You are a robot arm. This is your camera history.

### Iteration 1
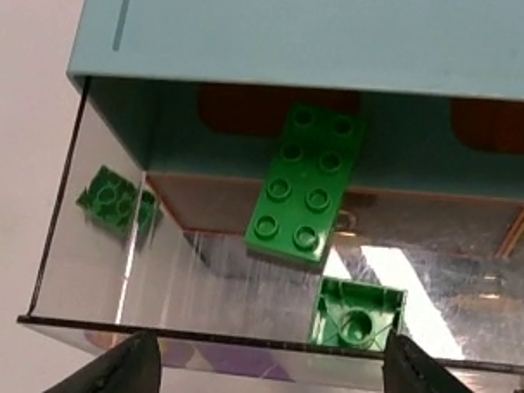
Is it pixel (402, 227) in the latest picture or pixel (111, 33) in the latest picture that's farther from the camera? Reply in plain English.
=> It would be pixel (402, 227) in the latest picture.

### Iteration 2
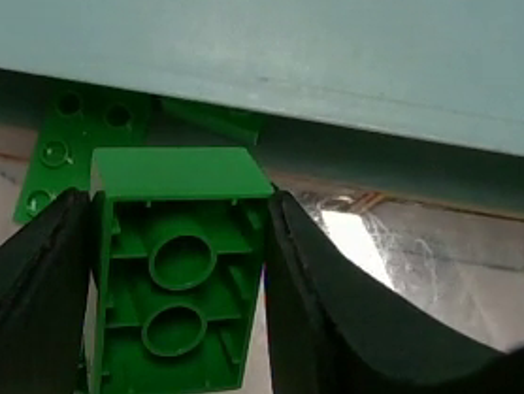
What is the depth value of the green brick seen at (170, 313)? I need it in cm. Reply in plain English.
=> 14.1 cm or so.
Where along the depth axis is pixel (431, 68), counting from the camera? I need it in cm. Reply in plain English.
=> Around 17.5 cm.
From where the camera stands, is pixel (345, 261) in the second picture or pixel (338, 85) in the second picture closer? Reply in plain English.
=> Pixel (345, 261) in the second picture is the nearer one.

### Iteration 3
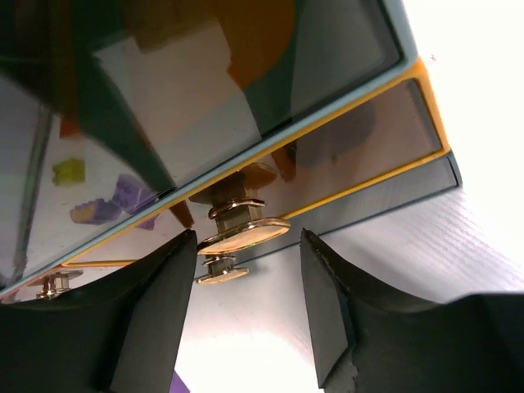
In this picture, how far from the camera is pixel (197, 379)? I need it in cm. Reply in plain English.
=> It's 29.0 cm away.
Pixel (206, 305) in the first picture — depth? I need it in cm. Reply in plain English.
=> 43.1 cm.

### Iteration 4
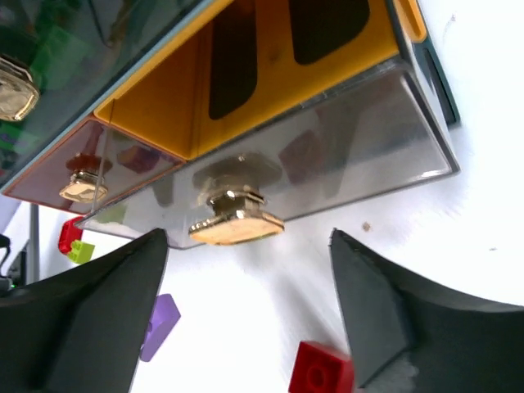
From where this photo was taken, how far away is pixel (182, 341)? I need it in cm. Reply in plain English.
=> Looks like 30.1 cm.
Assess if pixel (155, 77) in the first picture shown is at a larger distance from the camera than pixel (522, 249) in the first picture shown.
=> No
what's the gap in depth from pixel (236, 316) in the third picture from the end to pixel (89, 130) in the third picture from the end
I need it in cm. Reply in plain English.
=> Pixel (89, 130) in the third picture from the end is farther by 8.7 cm.
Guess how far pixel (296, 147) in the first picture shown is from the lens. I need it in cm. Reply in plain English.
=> That's 27.8 cm.
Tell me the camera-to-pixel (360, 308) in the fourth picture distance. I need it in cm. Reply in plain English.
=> That's 10.8 cm.
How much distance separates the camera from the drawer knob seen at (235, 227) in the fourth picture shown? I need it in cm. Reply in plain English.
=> Maybe 12.2 cm.
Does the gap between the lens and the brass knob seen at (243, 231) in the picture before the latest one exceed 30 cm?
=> No
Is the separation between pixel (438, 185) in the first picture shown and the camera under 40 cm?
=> Yes
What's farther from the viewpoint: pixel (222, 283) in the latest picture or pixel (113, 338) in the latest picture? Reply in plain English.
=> Pixel (222, 283) in the latest picture is farther.
